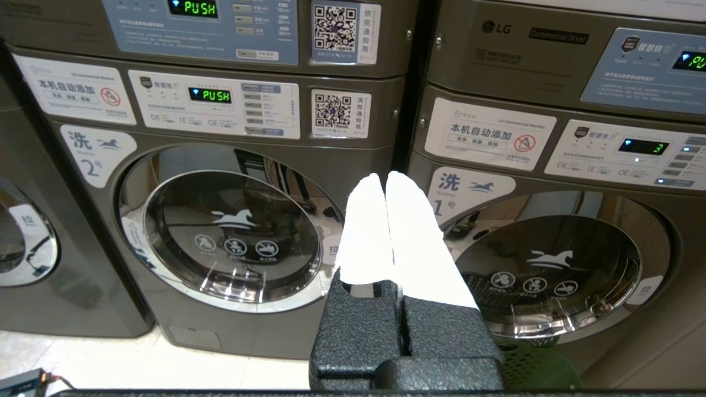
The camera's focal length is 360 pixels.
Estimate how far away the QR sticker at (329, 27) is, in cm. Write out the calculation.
Actual size ≈ 6.1 cm
Edge pixels: (314, 27), (355, 29)
Apparent size = √((355 − 314)² + (29 − 27)²) = 41 px
Distance = focal length × actual size ÷ apparent size = 360 × 6.1 ÷ 41 = 53.6 cm
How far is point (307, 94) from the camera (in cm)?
60.0
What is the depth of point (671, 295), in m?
0.839
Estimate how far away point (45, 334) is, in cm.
123.3
